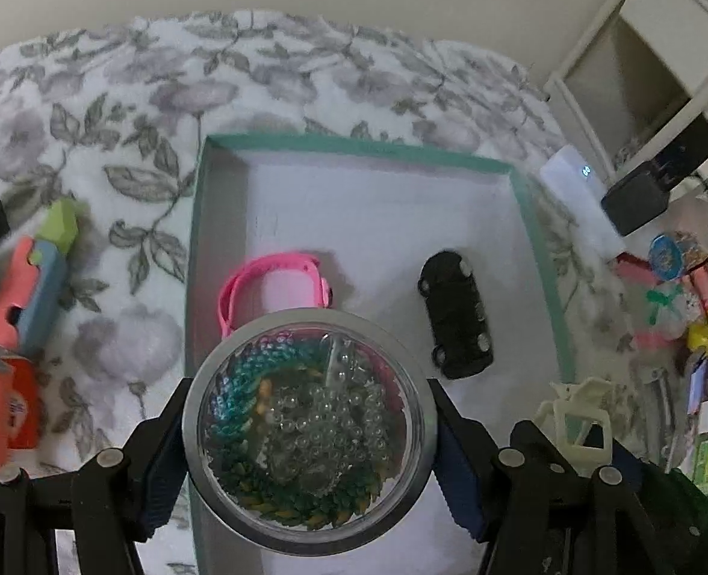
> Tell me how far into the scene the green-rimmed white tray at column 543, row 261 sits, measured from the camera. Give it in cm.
24.3 centimetres
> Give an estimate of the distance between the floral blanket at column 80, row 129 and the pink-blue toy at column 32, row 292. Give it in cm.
14.4 centimetres
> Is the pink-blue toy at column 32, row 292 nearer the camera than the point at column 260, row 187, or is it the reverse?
the pink-blue toy at column 32, row 292
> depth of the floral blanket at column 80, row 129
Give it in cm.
21.0 centimetres
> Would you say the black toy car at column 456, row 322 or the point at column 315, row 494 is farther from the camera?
the black toy car at column 456, row 322
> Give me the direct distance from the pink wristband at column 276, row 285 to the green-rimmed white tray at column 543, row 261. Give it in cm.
18.6 centimetres
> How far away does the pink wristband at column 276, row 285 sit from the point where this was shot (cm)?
20.7 centimetres
